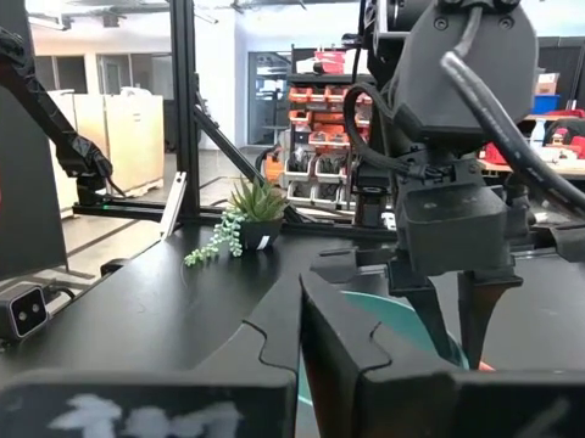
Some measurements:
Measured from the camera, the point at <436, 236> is 22.3 centimetres away.
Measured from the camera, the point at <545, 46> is 381.7 centimetres away.
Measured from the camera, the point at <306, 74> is 232.6 centimetres away.
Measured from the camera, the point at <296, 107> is 248.7 centimetres away.
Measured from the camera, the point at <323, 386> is 7.9 centimetres away.
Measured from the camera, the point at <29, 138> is 219.1 centimetres away.
